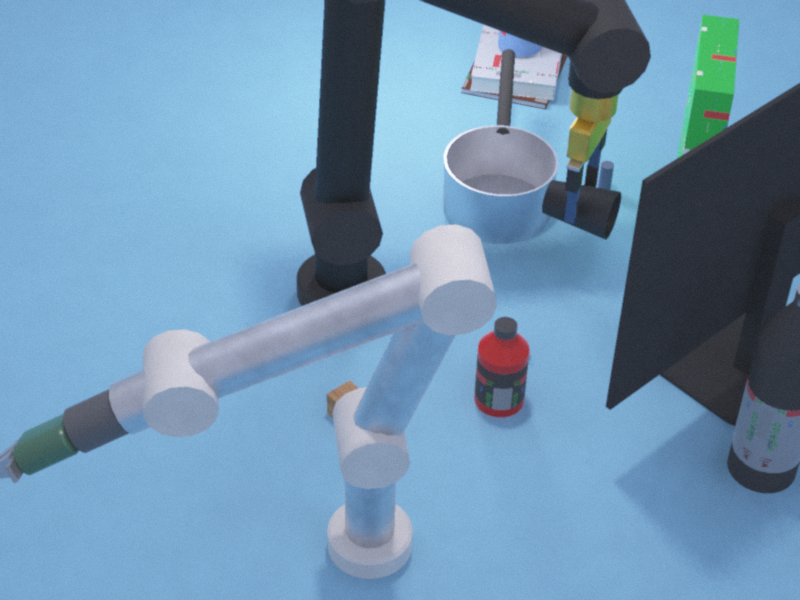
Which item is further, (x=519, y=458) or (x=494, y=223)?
(x=494, y=223)

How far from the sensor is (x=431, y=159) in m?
2.429

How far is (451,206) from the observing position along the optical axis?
7.502 feet

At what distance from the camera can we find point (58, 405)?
6.657 feet

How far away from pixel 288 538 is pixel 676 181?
0.640 m

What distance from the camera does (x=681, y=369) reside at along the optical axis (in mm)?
2085

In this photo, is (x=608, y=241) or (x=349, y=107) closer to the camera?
(x=349, y=107)

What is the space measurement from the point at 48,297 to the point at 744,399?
0.980m

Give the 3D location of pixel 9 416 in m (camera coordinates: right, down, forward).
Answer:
(-0.514, 0.153, 2.013)

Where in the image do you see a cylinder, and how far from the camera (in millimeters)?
(606, 175), 2344 millimeters

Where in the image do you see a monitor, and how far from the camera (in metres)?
(712, 260), 1.866 metres

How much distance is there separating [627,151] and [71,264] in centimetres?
89.3

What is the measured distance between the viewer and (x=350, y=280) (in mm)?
2132

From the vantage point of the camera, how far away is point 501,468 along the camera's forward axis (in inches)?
77.31

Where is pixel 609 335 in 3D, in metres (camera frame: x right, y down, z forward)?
(0.294, 0.050, 2.145)

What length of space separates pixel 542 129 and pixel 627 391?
0.712 m

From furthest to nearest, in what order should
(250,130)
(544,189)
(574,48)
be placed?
(250,130) > (544,189) > (574,48)

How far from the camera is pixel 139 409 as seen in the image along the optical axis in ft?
5.300

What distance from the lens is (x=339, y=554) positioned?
1821 mm
